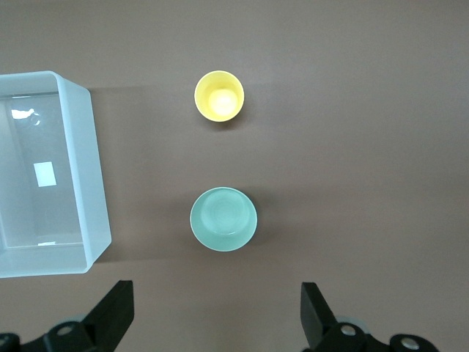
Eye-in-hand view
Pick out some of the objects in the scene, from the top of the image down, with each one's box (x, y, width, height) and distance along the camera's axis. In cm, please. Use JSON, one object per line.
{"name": "yellow cup", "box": [194, 70, 50, 52], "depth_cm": 51.2}
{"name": "clear plastic bin", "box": [0, 71, 111, 206], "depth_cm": 55.6}
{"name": "turquoise bowl", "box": [190, 187, 67, 65], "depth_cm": 54.9}

